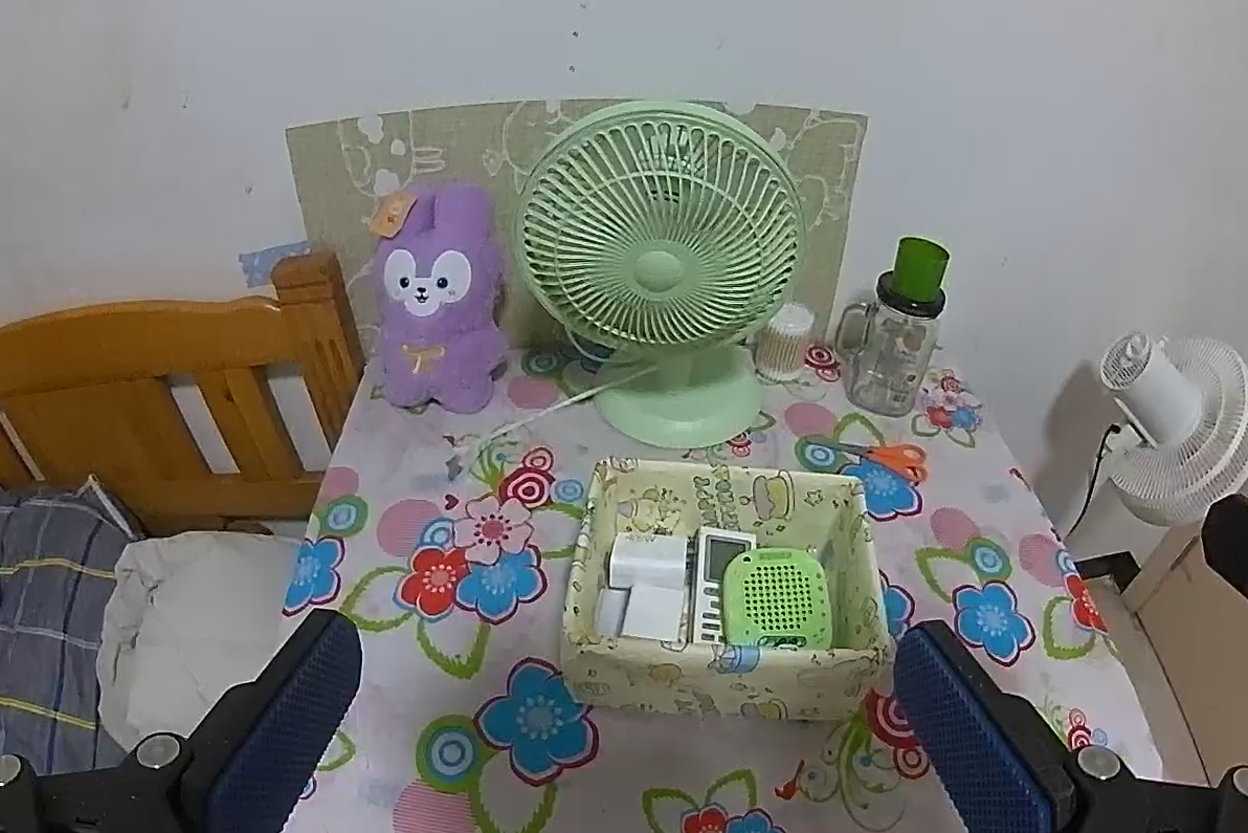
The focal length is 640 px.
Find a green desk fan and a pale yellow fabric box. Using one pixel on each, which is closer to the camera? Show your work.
Green desk fan: pixel (659, 220), depth ~ 41.8 cm
Pale yellow fabric box: pixel (793, 509), depth ~ 47.3 cm
Comparison: 41.8 < 47.3
Answer: green desk fan
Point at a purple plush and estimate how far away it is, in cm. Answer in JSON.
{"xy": [438, 267], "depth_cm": 58.7}
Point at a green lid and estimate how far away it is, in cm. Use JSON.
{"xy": [920, 263], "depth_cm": 54.7}
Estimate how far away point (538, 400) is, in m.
0.668
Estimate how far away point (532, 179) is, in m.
0.432
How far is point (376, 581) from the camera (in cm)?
49.7
